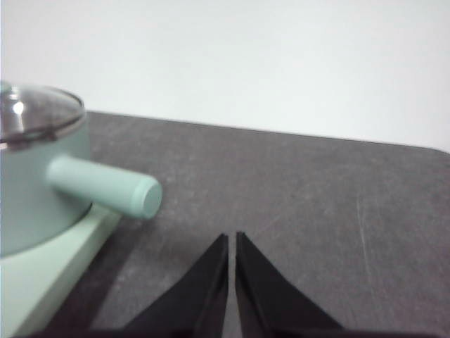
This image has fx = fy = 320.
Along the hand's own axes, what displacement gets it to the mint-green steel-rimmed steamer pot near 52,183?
135 mm left, 26 mm down, 116 mm forward
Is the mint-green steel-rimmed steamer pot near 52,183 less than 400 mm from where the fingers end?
yes
